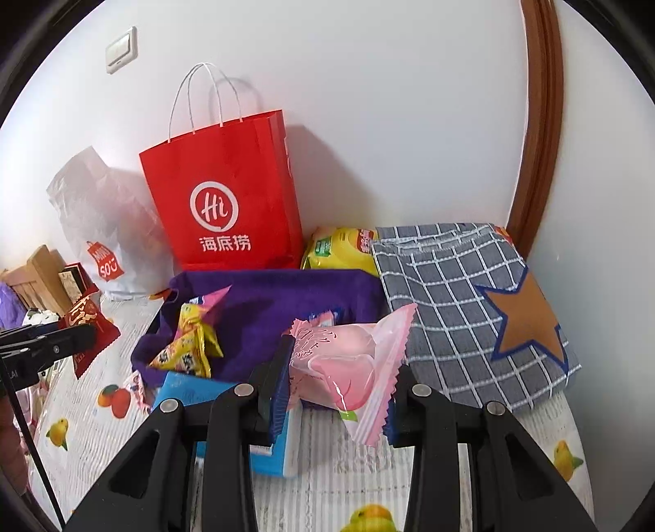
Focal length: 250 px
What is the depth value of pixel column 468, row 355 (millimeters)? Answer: Pixel column 468, row 355 sits about 262 mm away.
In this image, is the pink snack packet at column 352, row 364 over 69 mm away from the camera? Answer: yes
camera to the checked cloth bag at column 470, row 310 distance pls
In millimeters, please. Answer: Roughly 317 mm.
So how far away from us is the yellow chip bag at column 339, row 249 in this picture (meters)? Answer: Roughly 0.415 m.
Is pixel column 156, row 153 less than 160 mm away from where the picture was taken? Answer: no
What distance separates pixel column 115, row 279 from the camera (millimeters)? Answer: It's about 361 mm away.
